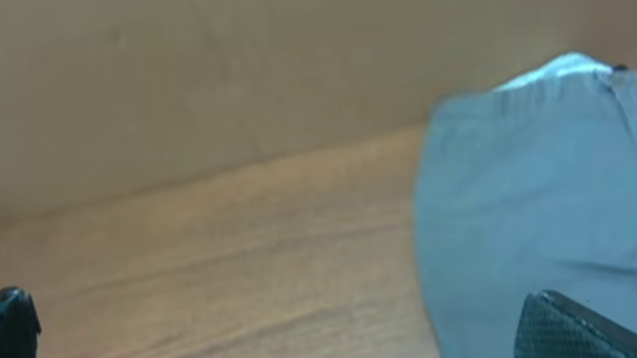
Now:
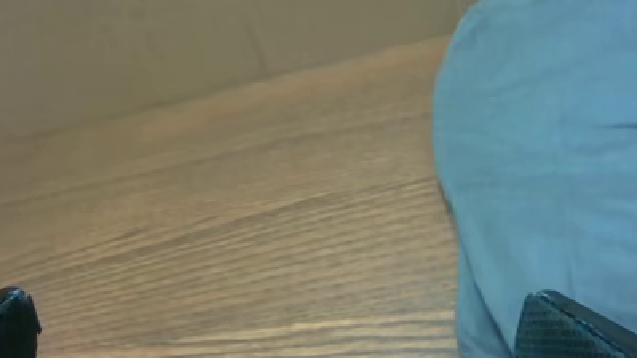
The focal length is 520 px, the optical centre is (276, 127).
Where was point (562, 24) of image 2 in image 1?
[519, 146]
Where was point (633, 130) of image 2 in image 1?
[573, 270]
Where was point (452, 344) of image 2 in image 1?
out of view
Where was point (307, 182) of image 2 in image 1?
[314, 291]
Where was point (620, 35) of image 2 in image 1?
[564, 171]
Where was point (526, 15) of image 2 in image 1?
[488, 126]
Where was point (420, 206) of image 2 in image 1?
[411, 324]
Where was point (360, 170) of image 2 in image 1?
[358, 281]
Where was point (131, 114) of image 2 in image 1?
[138, 195]
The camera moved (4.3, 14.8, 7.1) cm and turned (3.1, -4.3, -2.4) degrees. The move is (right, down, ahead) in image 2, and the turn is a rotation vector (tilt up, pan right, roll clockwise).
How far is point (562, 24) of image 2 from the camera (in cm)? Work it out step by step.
Same point in image 1: (519, 146)
Lens distortion: small
Corrected for the turn = (519, 146) rotated by (-3.1, 4.3, 2.4) degrees = (568, 187)
Shift in y = 187 − 24 = 163 px
Pixels from centre = 187 − 127 = 60 px
Depth = (focal length × move down − pixels from centre × move ahead) ÷ shift = (520 × 14.8 − 60 × 7.1) ÷ 163 = (7696 − 426) ÷ 163 = 7270 ÷ 163 = 44.6 cm
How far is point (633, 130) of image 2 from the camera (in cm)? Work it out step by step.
Same point in image 1: (573, 270)
Lens distortion: small
Corrected for the turn = (573, 270) rotated by (-3.1, 4.3, 2.4) degrees = (626, 323)
Shift in y = 323 − 130 = 193 px
Pixels from centre = 323 − 127 = 196 px
Depth = (focal length × move down − pixels from centre × move ahead) ÷ shift = (520 × 14.8 − 196 × 7.1) ÷ 193 = (7696 − 1391.6) ÷ 193 = 6304.4 ÷ 193 = 32.7 cm
